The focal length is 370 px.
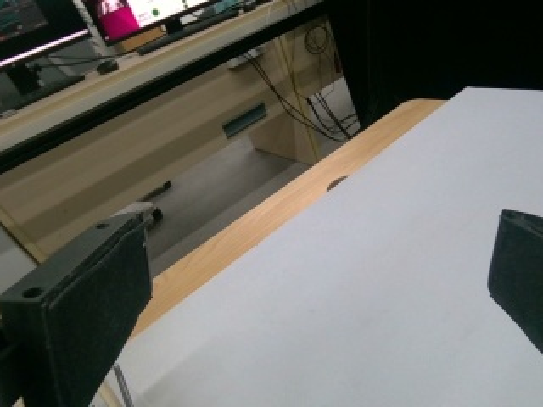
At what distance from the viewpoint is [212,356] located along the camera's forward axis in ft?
0.976

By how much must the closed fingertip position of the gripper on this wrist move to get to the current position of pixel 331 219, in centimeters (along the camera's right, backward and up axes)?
(5.2, -27.8, -1.0)

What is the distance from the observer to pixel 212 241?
47.1 centimetres

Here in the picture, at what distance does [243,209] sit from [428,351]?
1514mm

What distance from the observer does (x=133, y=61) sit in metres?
1.381

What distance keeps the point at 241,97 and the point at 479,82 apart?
2.832ft

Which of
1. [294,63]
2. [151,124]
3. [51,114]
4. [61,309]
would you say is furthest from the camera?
[294,63]

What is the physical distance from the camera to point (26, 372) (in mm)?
60

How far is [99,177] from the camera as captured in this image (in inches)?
50.93

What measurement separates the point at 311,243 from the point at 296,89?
139.1 centimetres

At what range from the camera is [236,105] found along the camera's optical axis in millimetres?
1504

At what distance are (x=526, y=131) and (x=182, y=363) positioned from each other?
429 mm

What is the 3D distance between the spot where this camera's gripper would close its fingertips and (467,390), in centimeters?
17.9

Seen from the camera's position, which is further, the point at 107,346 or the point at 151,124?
the point at 151,124

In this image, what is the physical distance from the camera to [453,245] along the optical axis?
0.308m

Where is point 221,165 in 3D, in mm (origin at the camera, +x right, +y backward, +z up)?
(-297, -2206, 228)

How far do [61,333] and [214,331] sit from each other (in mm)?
273

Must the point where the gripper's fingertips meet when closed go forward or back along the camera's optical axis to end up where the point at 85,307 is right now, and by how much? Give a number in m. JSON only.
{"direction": "back", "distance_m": 0.045}

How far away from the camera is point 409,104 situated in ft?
1.987

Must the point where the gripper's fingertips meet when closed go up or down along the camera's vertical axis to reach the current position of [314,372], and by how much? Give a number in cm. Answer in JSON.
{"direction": "down", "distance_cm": 11.1}

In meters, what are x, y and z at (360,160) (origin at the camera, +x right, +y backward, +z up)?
(0.125, -0.512, 0.060)

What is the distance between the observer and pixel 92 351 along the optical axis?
0.070 meters

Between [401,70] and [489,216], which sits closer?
[489,216]

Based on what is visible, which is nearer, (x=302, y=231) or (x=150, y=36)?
(x=302, y=231)

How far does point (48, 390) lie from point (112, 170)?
1.367 m

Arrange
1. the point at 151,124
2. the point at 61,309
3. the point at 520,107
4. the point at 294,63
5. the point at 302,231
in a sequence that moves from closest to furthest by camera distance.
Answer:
the point at 61,309, the point at 302,231, the point at 520,107, the point at 151,124, the point at 294,63

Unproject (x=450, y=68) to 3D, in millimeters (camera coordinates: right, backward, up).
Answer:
(620, -1253, 467)
